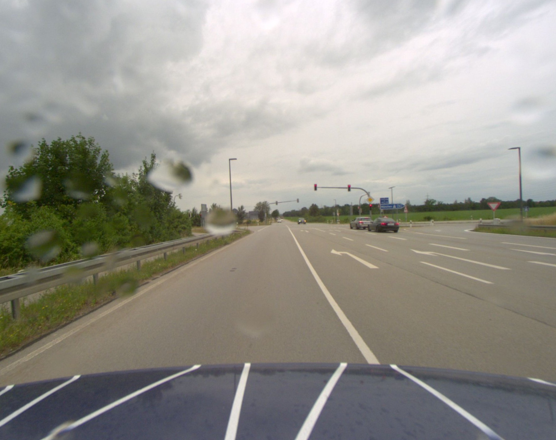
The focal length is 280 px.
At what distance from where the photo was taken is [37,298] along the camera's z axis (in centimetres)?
399

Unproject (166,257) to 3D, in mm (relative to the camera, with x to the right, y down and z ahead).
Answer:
(-4076, 1356, 9881)

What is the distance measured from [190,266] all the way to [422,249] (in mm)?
10852

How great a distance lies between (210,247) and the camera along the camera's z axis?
1481 centimetres

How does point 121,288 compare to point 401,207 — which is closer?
point 121,288

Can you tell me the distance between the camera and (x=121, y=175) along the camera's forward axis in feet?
54.9

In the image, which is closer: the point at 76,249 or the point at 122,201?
the point at 76,249

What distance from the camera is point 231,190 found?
84.0ft

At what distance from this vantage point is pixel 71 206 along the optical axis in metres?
11.7

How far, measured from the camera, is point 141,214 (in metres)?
15.9

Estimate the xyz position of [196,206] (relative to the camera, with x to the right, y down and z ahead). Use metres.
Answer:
(-21.83, -3.58, 72.71)

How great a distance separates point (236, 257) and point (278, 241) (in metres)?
7.89

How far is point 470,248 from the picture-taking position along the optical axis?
14.7 meters

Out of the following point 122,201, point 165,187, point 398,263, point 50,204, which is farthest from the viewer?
point 165,187

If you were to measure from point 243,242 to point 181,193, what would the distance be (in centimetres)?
3548

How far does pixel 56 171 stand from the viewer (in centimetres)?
1203

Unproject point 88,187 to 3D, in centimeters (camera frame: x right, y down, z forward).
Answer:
(-905, -155, 1260)

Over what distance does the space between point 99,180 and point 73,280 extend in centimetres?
1059

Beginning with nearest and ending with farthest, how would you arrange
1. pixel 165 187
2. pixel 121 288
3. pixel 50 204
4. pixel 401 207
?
1. pixel 121 288
2. pixel 50 204
3. pixel 165 187
4. pixel 401 207

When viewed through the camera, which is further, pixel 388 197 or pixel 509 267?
pixel 388 197

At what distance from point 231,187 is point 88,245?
15.2 m

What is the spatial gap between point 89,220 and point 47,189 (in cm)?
308

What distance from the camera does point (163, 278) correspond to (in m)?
7.83
